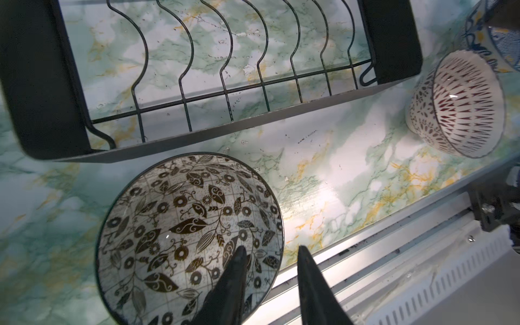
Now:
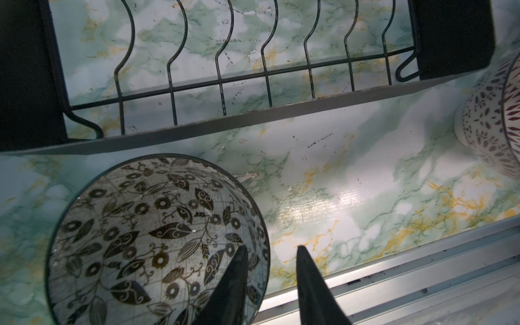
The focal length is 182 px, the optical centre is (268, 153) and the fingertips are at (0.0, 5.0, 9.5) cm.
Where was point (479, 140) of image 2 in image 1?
[421, 126]
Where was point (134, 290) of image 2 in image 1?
[163, 280]
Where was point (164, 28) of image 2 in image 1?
[167, 47]
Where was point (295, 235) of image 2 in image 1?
[294, 217]
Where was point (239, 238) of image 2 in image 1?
[251, 223]
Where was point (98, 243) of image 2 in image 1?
[131, 240]
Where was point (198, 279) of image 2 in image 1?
[217, 265]
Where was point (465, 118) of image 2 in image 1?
[411, 111]
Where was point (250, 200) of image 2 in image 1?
[265, 184]
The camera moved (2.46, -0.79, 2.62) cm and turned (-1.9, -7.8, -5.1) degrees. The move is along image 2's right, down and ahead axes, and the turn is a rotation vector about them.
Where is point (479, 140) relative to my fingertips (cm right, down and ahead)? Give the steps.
Match in image 1: (421, 126)
Lens distortion: small
Corrected for the turn = (421, 126) rotated by (1.9, 7.8, 5.1) degrees = (472, 132)
Disparity in y = 132 - 140 = -8 px, too small to triangulate
Estimated depth ≈ 16.0 cm
Right of the camera ≈ 18.5 cm
Down from the camera ≈ -1.0 cm
From the fingertips = (right, down, depth) - fingertips = (18.5, -1.0, 16.0) - (0.0, 5.0, 9.5) = (18.5, -6.0, 6.5) cm
Would the fingertips close on that exact spot? no
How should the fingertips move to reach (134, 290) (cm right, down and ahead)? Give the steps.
Match in image 1: (163, 280)
Lens distortion: small
Corrected for the turn = (163, 280) rotated by (1.9, 7.8, 5.1) degrees = (186, 255)
Disparity in x = 186 - 134 = 52 px
Pixels from centre = 186 - 268 = -82 px
Depth = (focal length · move right - pixels from centre · move ahead) / disparity = (182 · 2.46 - (-82) · 2.62) / 52 = (447.72 - (-214.84)) / 52 = 662.56 / 52 = 12.7 cm
Right of the camera ≈ -9.3 cm
Down from the camera ≈ 8.9 cm
From the fingertips = (right, down, depth) - fingertips = (-9.3, 8.9, 12.7) - (0.0, 5.0, 9.5) = (-9.3, 3.9, 3.2) cm
Would the fingertips close on that exact spot? no
